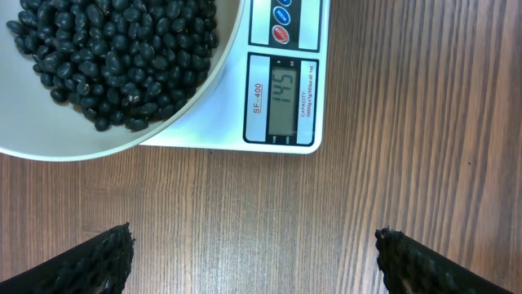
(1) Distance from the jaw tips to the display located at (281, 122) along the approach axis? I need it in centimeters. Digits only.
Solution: 11.9
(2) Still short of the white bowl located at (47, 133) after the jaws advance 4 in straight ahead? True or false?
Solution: false
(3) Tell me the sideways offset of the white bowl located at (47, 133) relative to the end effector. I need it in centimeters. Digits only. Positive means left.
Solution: 11.8
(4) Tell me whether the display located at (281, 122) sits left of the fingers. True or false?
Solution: false
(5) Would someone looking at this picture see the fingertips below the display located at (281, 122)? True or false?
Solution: true
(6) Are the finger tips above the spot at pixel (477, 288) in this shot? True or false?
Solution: true
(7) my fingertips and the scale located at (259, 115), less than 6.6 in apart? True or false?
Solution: true
